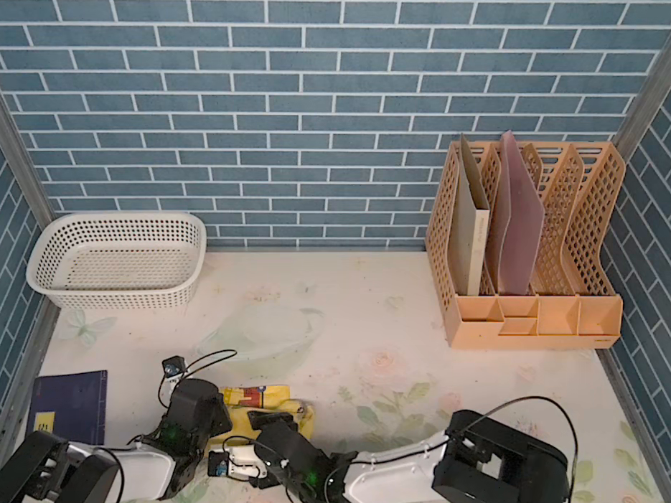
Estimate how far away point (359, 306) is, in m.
1.145
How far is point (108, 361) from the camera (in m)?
1.047
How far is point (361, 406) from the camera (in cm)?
97.9
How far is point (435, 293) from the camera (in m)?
1.156
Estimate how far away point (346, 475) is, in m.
0.679
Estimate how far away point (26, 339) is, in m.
1.121
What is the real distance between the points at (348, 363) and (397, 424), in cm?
14.9
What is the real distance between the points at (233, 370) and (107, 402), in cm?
24.0
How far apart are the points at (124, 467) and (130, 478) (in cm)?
3.1
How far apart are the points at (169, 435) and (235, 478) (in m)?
0.118
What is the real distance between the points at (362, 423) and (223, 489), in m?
0.270
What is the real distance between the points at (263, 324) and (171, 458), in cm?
46.7
